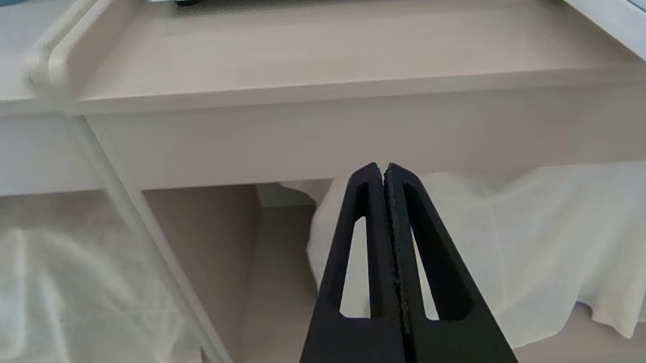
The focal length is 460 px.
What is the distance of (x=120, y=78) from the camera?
0.37 metres

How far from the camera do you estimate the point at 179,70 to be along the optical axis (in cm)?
37.2

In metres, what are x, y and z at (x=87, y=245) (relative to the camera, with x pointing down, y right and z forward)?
(0.091, -0.329, 0.662)

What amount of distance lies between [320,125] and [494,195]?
295 millimetres

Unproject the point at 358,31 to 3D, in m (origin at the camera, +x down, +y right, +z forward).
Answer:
(-0.125, 0.031, 0.391)

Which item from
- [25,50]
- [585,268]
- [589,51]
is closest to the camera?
[589,51]

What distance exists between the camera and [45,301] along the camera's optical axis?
0.68 metres

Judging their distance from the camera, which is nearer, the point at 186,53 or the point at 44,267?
the point at 186,53

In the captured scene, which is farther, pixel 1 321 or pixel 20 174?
pixel 1 321

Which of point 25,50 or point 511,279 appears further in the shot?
point 511,279

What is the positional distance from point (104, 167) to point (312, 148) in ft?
0.61

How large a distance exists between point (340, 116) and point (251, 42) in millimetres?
101

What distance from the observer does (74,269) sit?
26.27 inches

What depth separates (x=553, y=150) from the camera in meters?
0.39

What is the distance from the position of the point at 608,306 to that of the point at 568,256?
0.14 metres

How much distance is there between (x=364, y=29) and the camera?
0.39 m

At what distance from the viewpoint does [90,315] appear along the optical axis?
0.69 metres

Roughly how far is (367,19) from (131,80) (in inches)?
7.88

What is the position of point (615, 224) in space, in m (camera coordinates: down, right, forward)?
(0.055, 0.377, 0.571)

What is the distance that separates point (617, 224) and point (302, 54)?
468mm

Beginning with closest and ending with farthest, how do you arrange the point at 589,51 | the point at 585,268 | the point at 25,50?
the point at 589,51 → the point at 25,50 → the point at 585,268

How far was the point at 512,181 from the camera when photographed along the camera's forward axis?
21.75 inches

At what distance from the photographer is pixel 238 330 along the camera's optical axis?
0.71 meters
